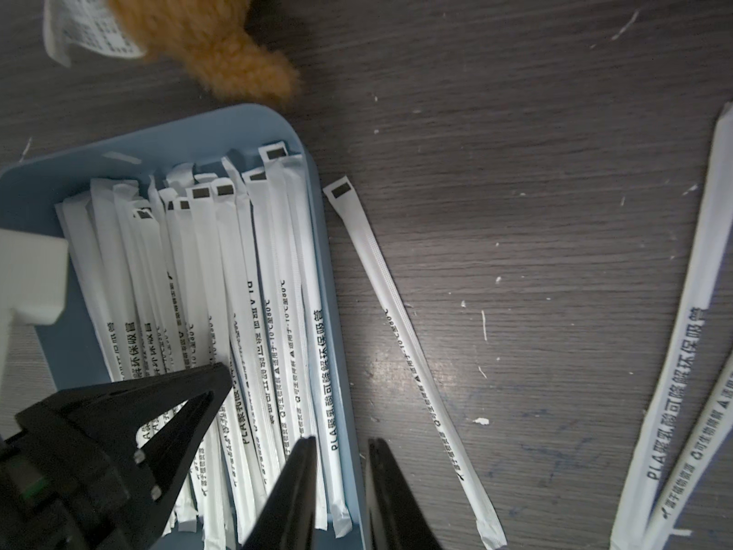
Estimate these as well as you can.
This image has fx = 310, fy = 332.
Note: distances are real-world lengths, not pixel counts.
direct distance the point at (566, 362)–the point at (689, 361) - 5.2 centimetres.
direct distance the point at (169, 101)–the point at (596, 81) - 22.0 centimetres.
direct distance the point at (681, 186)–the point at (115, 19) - 22.9 centimetres.
